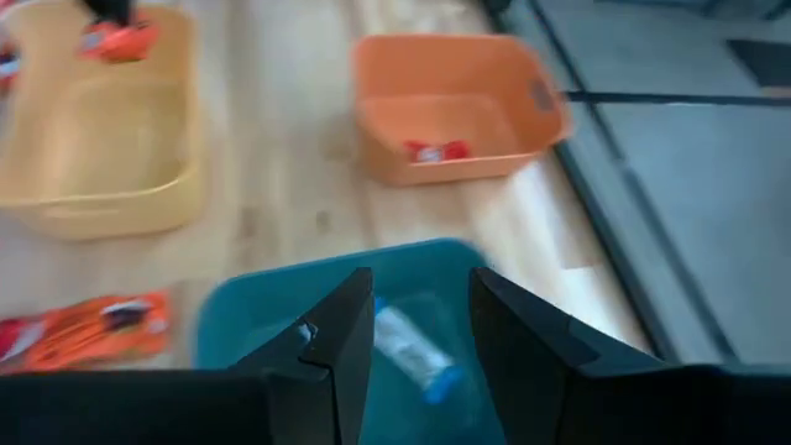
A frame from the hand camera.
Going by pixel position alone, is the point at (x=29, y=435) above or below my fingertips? below
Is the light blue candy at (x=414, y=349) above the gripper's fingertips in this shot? no
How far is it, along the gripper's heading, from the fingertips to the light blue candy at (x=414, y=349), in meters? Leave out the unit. 0.157
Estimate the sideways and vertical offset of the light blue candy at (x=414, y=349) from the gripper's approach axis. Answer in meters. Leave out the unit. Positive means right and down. [0.005, 0.146]
